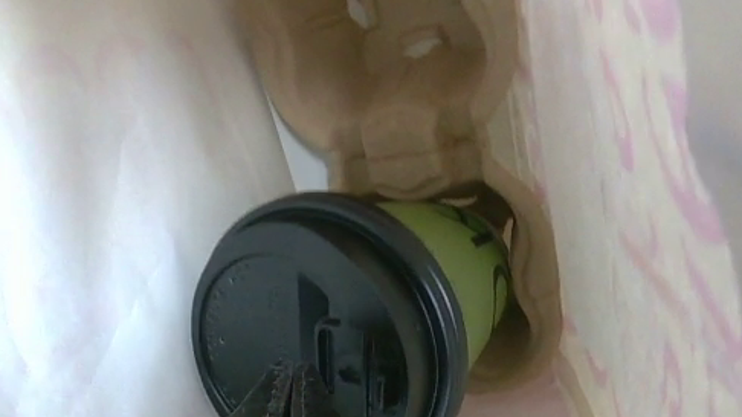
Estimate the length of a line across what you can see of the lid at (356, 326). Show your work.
True size ≈ 8.0 cm
Edges: (200, 282), (466, 358)
Apparent size = √((466 - 200)² + (358 - 282)²) = 277 px
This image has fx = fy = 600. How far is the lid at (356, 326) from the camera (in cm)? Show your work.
Depth = focal length × true size / apparent size = 600 × 8.0 / 277 = 17.3 cm
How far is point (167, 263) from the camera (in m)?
0.283
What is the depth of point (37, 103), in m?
0.248
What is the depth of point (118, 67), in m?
0.255
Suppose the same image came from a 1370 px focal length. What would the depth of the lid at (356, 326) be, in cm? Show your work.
Depth = focal length × true size / apparent size = 1370 × 8.0 / 277 = 39.6 cm
